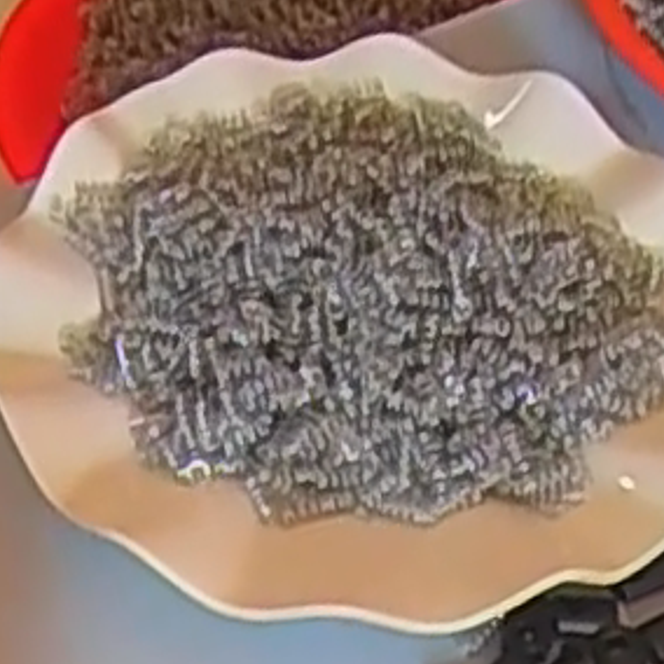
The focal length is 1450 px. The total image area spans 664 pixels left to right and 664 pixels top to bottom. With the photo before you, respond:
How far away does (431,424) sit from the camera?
0.344 metres

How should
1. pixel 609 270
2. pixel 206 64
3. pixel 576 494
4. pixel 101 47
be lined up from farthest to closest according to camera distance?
pixel 101 47 > pixel 206 64 > pixel 609 270 > pixel 576 494

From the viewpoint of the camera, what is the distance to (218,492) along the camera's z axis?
1.104 ft

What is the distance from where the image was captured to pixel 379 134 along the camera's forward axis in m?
0.393

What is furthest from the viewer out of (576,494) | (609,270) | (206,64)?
(206,64)

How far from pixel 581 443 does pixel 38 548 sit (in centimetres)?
13.5

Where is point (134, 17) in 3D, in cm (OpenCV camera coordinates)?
(-7.2, -11.3, 54.6)

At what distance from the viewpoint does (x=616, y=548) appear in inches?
12.46

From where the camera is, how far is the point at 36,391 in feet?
1.143

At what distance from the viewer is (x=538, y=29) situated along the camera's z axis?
0.475 m

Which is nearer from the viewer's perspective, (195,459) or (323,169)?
(195,459)

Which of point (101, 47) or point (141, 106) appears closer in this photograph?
point (141, 106)

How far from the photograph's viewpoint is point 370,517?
339mm

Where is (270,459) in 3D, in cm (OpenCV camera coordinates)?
(-1.5, 3.0, 34.2)

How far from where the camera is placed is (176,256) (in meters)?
0.368

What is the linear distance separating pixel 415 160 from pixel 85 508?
129mm

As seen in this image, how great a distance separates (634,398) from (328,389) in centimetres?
7.4

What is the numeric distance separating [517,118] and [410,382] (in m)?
0.113

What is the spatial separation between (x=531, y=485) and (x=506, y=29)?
0.187 m

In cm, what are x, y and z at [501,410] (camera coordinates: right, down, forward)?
(4.0, 1.9, 34.5)

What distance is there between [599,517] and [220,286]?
11.0 cm

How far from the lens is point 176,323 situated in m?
0.360

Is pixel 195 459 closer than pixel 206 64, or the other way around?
pixel 195 459
